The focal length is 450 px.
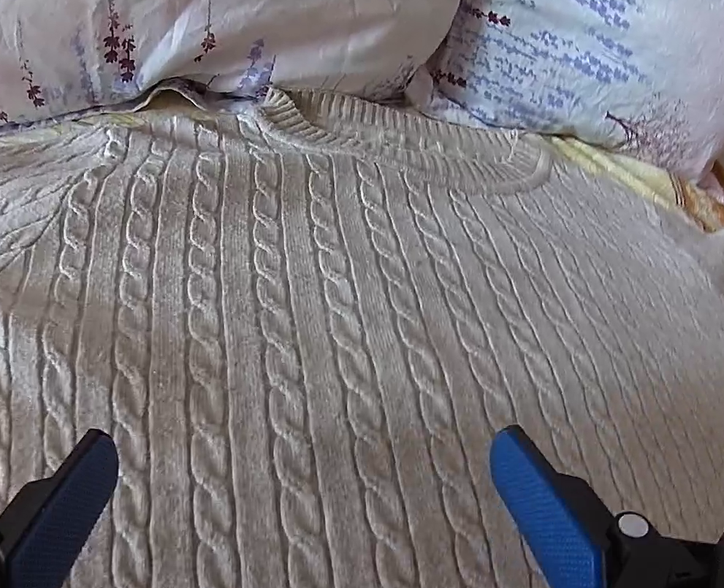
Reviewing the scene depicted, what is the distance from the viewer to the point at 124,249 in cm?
16.9

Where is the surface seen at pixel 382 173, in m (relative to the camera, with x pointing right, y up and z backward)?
(0.012, 0.068, -0.248)

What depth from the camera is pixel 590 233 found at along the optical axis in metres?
0.268

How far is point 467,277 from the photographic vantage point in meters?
0.208

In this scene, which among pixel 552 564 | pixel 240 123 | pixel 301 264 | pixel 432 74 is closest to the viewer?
pixel 552 564

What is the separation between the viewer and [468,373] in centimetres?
17.0

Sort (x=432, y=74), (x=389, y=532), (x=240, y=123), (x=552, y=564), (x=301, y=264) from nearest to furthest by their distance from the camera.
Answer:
(x=552, y=564)
(x=389, y=532)
(x=301, y=264)
(x=240, y=123)
(x=432, y=74)

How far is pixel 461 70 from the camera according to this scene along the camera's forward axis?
33.4cm

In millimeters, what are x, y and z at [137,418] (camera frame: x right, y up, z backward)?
(-69, -39, -124)

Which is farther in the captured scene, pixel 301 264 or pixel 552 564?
pixel 301 264

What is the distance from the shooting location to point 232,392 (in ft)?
0.461

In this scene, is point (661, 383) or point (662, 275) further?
point (662, 275)

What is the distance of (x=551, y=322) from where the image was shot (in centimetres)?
20.2

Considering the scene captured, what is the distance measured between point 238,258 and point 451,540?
0.135 m

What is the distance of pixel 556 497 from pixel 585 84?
36.3 cm

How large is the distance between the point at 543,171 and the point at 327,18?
0.607 ft

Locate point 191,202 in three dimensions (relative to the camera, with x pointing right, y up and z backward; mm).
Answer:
(-76, 42, -190)

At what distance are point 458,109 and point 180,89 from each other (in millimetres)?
218

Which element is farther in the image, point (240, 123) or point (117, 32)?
point (240, 123)

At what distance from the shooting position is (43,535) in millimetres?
57

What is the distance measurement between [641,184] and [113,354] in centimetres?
44.4

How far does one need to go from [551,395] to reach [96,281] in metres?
0.190

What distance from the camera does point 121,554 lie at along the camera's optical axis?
0.096 m
